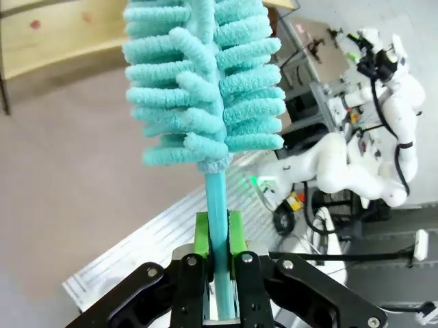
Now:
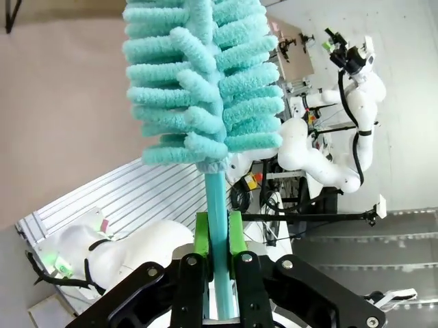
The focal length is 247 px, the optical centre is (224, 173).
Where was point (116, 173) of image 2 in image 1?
[148, 222]
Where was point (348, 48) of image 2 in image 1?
[375, 53]
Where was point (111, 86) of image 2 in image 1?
[126, 141]
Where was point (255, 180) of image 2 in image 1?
[298, 200]
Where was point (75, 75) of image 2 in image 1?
[86, 139]
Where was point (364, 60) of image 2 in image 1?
[395, 64]
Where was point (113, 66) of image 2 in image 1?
[125, 120]
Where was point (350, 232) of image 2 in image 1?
[405, 229]
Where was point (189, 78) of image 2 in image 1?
moved
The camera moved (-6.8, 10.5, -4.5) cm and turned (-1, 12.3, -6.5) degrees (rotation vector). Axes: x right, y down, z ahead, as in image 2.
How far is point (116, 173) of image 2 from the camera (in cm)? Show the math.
Match in image 1: (148, 222)
Lens distortion: too large to triangulate
Depth ≈ 72.8 cm
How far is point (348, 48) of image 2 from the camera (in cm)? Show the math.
Match in image 1: (375, 53)
Lens distortion: too large to triangulate
Depth ≈ 72.0 cm
